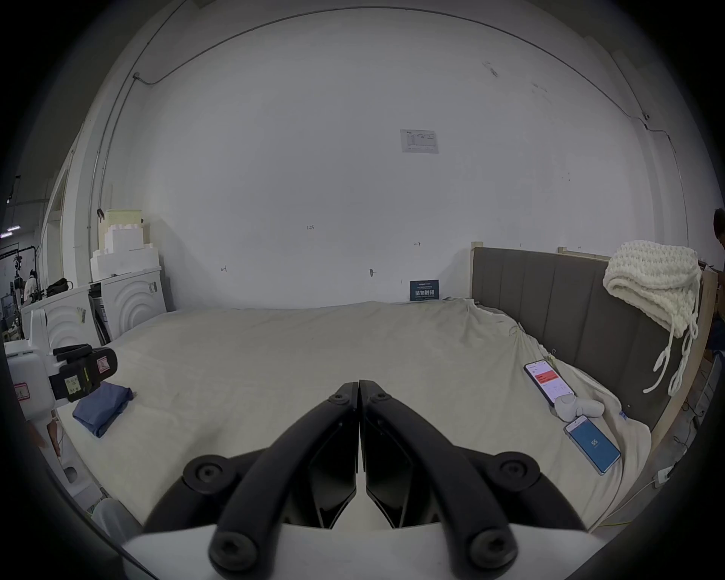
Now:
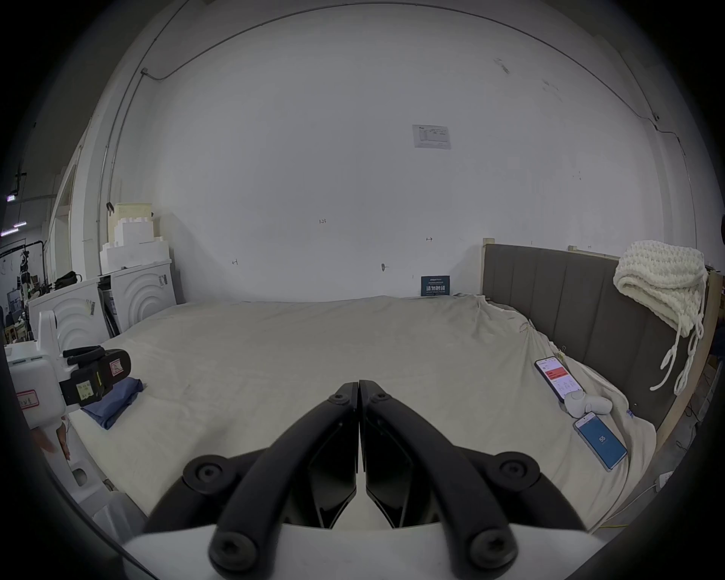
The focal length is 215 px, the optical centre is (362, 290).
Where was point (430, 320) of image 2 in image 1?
[418, 325]
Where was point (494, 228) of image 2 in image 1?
[483, 232]
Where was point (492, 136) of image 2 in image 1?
[480, 139]
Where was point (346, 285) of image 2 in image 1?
[335, 291]
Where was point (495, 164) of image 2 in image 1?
[483, 168]
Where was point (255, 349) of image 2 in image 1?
[243, 357]
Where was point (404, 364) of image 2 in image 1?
[392, 370]
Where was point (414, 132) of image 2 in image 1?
[401, 137]
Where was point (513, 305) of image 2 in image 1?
[502, 308]
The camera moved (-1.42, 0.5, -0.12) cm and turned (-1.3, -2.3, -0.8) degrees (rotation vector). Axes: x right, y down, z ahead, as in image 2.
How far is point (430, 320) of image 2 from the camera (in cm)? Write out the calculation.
Same point in image 1: (418, 325)
Lens distortion: small
With the camera's turn undone = (418, 325) rotated by (1.3, 2.3, 0.8) degrees = (427, 321)
Parallax in x = 427 - 430 = -3 px, too small to triangulate
Estimated depth ≈ 82.5 cm
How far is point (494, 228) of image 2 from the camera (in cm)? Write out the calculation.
Same point in image 1: (483, 232)
Lens distortion: too large to triangulate
Estimated depth ≈ 112.6 cm
